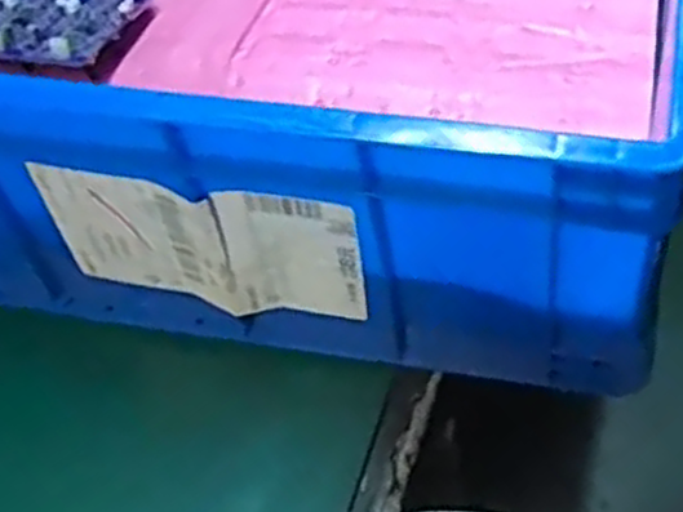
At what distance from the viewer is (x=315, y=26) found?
66.4 centimetres

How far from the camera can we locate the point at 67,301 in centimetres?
61.4

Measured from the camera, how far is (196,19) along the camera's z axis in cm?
68.8

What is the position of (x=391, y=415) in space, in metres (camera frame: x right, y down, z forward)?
(0.031, 0.091, 0.547)

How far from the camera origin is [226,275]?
538 millimetres

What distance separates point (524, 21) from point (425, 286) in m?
0.242

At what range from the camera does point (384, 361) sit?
552 millimetres

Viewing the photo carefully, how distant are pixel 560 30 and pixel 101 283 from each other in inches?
13.52

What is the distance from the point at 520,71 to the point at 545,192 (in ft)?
0.752

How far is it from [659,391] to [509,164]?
36.86 inches

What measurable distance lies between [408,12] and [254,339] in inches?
10.18

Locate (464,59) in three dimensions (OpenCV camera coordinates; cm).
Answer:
(8.4, -13.3, 62.6)

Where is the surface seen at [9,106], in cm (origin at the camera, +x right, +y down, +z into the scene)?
(-15.0, -7.0, 46.2)

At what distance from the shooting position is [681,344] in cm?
123.8

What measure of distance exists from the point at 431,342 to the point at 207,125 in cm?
18.8

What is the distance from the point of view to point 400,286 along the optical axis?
51.9 centimetres

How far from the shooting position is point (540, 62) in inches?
24.20

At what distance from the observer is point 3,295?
0.624 m
